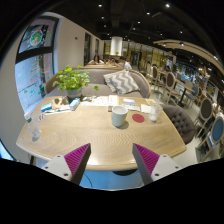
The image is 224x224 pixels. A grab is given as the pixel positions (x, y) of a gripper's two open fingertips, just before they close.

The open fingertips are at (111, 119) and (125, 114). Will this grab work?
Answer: No

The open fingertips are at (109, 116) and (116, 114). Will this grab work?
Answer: Yes

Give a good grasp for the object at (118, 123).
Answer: [[110, 116], [127, 118]]

